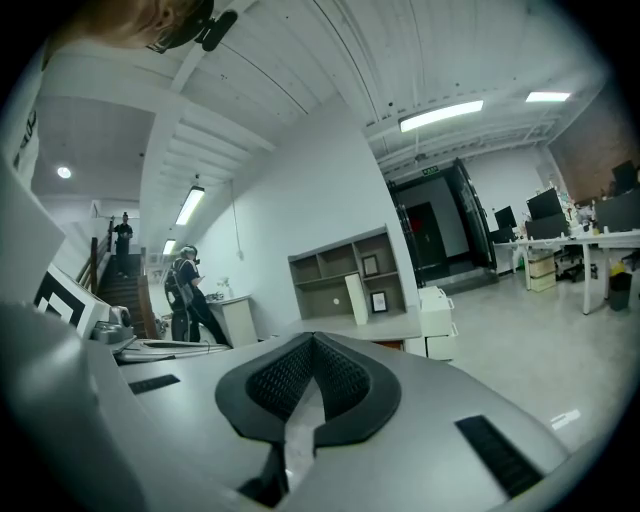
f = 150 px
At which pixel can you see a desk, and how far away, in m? [376, 326], 0.81 m
